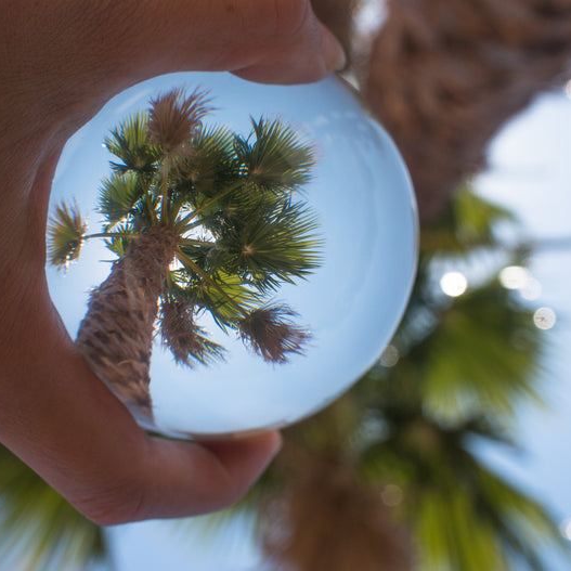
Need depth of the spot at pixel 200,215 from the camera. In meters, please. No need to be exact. The depth is 0.17 meters.
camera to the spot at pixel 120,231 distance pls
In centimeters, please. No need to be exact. Roughly 17 centimeters.
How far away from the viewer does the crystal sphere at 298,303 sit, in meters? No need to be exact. That's 0.18 meters.
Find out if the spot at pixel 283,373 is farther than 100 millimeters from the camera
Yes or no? Yes.
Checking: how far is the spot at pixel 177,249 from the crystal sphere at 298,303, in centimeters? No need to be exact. It comes to 3 centimeters.
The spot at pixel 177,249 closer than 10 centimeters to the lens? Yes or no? No.
